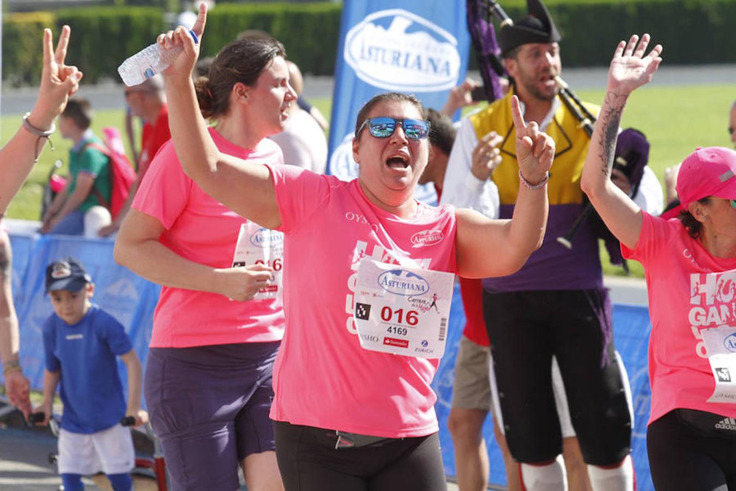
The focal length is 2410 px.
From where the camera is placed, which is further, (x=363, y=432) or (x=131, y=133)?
(x=131, y=133)

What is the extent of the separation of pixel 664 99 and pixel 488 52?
50088 millimetres

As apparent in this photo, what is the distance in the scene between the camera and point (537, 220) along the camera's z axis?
7176mm

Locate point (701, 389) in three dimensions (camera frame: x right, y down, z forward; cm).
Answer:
(112, 49, 810)

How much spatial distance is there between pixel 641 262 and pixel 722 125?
39459 millimetres

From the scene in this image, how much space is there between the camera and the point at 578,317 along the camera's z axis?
34.4 ft

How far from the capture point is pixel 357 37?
1465 centimetres

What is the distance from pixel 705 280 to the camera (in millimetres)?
8281

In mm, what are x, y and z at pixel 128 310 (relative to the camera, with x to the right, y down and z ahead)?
(-1659, 452, 16703)

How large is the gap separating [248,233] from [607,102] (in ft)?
4.61

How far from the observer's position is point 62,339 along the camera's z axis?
527 inches

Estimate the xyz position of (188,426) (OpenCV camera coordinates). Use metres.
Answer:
(-0.65, 0.65, 8.66)

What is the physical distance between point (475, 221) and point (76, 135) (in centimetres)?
1375

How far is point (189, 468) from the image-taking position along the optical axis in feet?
28.2

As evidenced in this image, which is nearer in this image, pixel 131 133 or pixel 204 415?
pixel 204 415

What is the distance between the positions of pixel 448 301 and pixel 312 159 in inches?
134

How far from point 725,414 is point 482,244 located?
3.66 ft

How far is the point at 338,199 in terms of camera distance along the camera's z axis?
24.5 feet

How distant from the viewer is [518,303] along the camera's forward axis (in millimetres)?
10625

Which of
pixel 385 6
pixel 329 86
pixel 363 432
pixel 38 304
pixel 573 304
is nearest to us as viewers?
pixel 363 432

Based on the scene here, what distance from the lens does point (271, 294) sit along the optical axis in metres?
8.97

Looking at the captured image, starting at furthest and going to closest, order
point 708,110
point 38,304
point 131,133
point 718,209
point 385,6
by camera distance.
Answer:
1. point 708,110
2. point 131,133
3. point 38,304
4. point 385,6
5. point 718,209

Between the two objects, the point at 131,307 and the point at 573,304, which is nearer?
the point at 573,304
